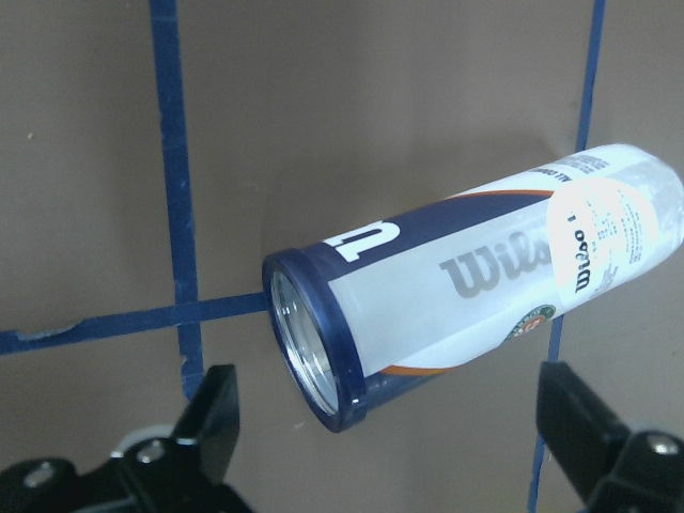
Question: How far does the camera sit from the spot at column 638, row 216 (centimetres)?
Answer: 23.8 centimetres.

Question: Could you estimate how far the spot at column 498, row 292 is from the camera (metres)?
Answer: 0.204 metres.

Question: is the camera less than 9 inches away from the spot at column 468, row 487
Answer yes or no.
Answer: No.

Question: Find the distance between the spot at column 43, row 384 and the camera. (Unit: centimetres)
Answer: 20.3 centimetres.

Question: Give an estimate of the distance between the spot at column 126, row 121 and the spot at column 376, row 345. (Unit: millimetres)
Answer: 129 millimetres.

